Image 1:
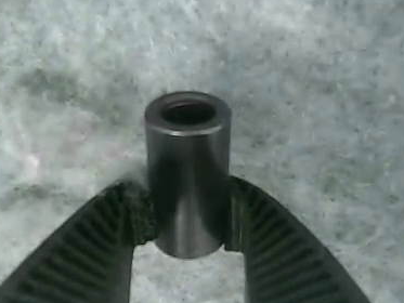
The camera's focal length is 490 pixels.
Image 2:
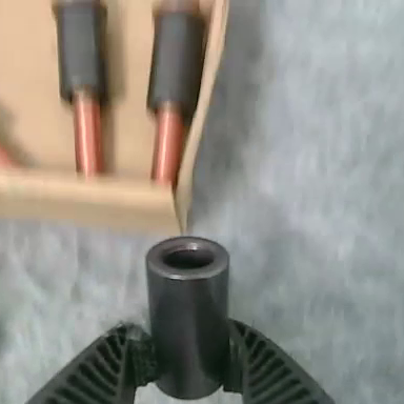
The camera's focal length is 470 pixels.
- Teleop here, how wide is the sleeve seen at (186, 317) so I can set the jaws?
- 0.7 in
